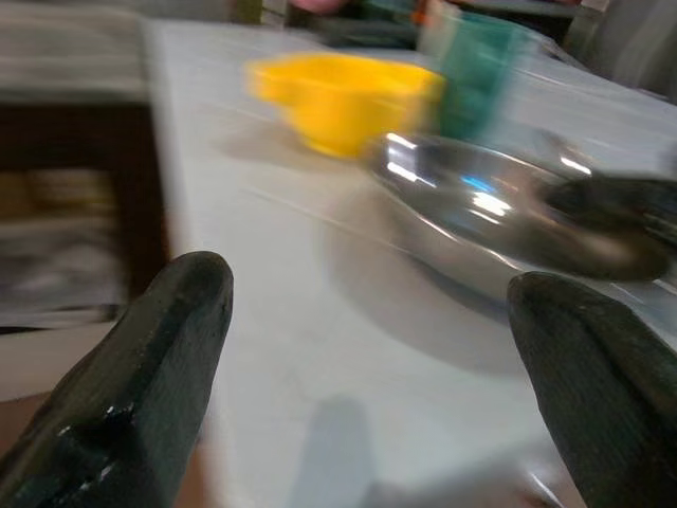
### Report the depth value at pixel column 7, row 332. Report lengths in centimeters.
80.3 cm

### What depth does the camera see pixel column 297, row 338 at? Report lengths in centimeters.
17.8 cm

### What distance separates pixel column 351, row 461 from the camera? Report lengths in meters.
0.140 m

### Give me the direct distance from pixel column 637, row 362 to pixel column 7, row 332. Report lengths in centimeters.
101.0 cm

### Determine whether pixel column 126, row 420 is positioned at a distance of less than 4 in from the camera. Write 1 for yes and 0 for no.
1

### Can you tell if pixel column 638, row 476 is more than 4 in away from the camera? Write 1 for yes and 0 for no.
0

